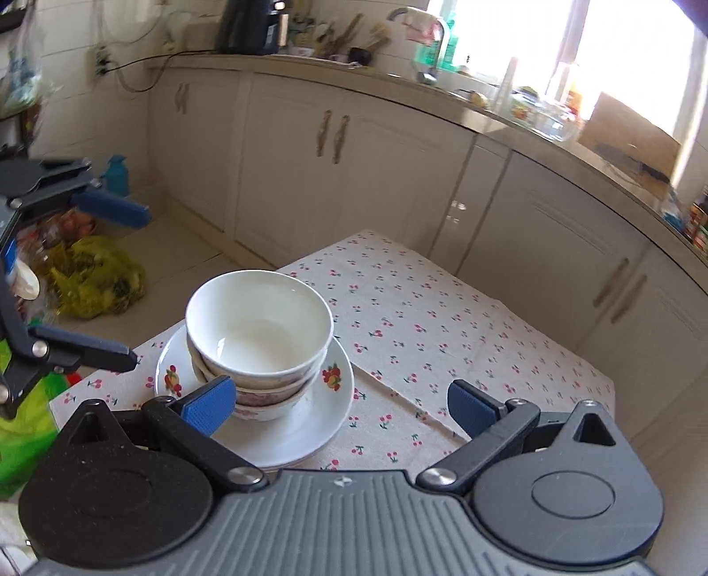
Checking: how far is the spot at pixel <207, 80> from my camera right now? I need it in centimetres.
Roughly 97.8 cm from the viewpoint.

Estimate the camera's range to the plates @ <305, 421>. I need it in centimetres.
27.8 cm from the camera.

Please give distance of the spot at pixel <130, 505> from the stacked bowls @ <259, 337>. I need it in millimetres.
Roughly 231 mm in a straight line.

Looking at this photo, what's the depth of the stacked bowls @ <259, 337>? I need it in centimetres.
Estimated at 26.8 cm.

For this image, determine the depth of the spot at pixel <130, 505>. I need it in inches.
That's 1.5 in.

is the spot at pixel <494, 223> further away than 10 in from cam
Yes.

